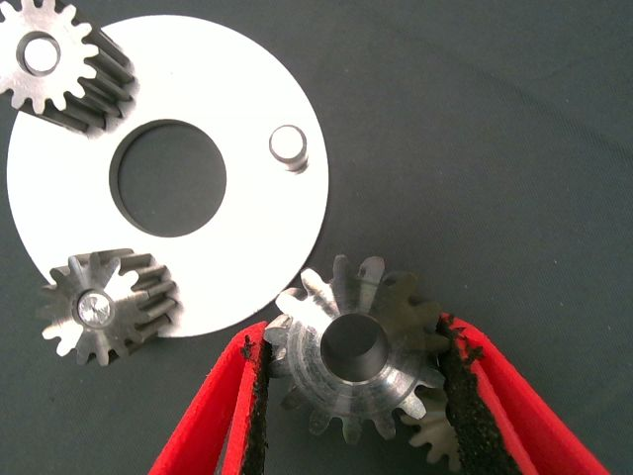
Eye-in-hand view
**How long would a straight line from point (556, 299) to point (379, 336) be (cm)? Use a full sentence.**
Taking depth into account, point (556, 299) and point (379, 336) are 13.5 cm apart.

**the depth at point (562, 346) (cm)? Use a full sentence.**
From the viewpoint of this photo, point (562, 346) is 18.0 cm away.

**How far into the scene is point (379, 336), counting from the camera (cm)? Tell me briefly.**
Looking through the camera, point (379, 336) is about 8.8 cm away.

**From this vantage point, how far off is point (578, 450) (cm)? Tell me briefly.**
Point (578, 450) is at a depth of 6.1 cm.

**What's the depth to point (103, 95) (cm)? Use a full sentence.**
The distance between the camera and point (103, 95) comes out to 15.1 cm.

